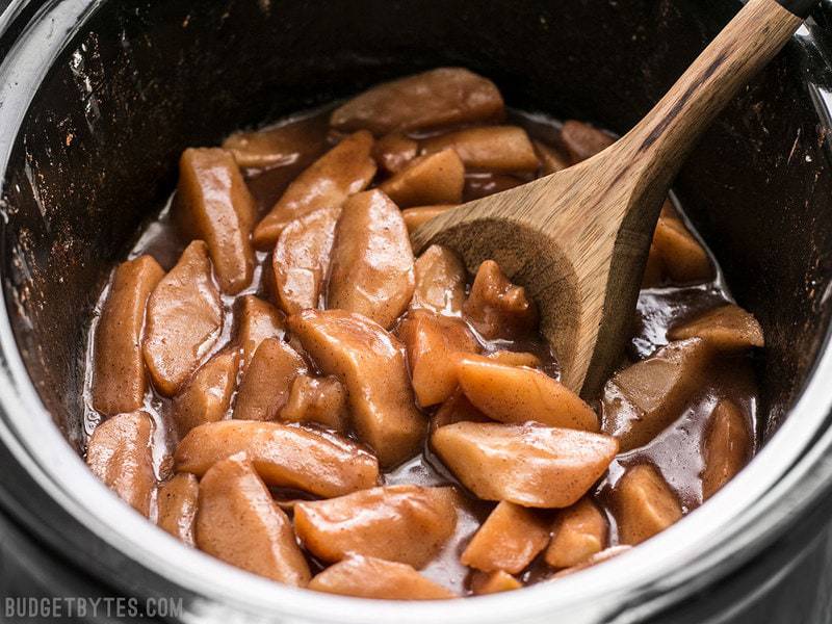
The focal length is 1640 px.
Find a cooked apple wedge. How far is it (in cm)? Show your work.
Location: (282, 456)
Edges: (182, 441), (378, 472)
Size in pixels = sqrt((378 - 182)**2 + (472 - 441)**2) = 198 px
Actual size ~ 6.2 cm
Distance = focal length * actual size / size in pixels = 1640 * 6.2 / 198 = 51.4 cm
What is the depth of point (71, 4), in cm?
55.7
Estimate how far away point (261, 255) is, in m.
0.61
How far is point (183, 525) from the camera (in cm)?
50.2
